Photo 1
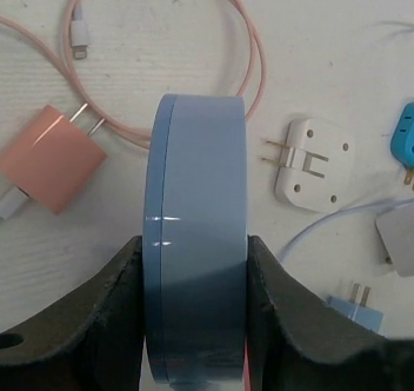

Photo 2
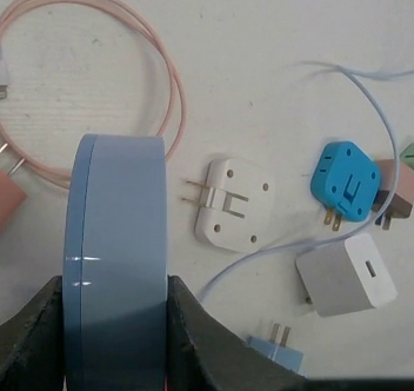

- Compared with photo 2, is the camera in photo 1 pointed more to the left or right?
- left
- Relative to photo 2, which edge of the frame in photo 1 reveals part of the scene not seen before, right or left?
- left
